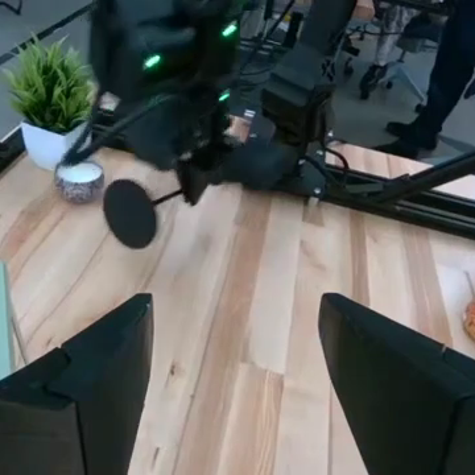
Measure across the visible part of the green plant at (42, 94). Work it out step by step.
Real size ≈ 9.8 cm
Edges: (21, 114), (80, 61)
Size in pixels = sqrt((80 - 21)^2 + (114 - 61)^2) = 79 px
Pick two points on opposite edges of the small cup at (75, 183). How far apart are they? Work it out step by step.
Real size ≈ 6.1 cm
Edges: (57, 186), (104, 179)
Size in pixels = sqrt((104 - 57)^2 + (186 - 179)^2) = 48 px
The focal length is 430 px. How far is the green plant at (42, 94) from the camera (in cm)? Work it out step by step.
Distance = focal length * real size / size in pixels = 430 * 9.8 / 79 = 53.3 cm
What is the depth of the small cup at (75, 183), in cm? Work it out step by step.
Distance = focal length * real size / size in pixels = 430 * 6.1 / 48 = 54.6 cm
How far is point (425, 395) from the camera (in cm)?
6.5
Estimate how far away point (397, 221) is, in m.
0.60
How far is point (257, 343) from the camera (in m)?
0.43
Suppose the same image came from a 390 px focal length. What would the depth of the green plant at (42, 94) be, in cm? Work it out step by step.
Distance = focal length * real size / size in pixels = 390 * 9.8 / 79 = 48.4 cm
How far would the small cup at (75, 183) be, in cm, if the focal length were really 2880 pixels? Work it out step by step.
Distance = focal length * real size / size in pixels = 2880 * 6.1 / 48 = 366.0 cm
